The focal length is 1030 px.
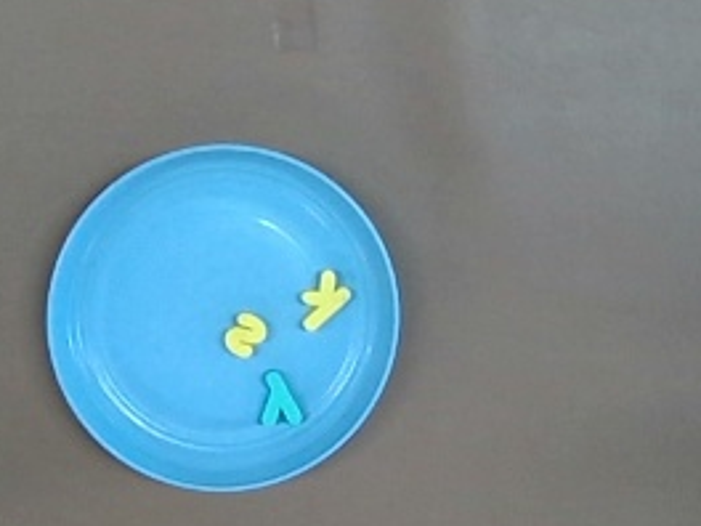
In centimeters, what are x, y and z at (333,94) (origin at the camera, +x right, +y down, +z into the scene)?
(-1.1, -9.8, 59.8)

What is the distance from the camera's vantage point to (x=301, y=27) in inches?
23.24

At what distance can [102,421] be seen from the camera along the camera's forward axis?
584 mm

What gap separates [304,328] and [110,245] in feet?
0.400

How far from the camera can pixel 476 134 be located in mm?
615

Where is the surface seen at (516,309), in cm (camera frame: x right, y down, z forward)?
(9.9, 2.8, 63.2)

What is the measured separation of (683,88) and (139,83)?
326mm

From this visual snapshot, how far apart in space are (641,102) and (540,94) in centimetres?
6.3

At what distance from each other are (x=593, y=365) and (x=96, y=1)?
367 millimetres

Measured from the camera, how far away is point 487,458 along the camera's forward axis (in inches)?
25.18

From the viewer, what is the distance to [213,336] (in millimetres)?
598

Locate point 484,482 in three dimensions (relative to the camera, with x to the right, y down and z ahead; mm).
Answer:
(81, 134, 641)

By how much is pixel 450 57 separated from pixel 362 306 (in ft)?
0.510

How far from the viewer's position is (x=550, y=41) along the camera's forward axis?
615 millimetres

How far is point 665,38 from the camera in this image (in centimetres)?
62.6

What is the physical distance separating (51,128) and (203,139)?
3.39 inches

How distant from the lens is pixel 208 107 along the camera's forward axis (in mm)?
588

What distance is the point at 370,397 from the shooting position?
1.977 ft
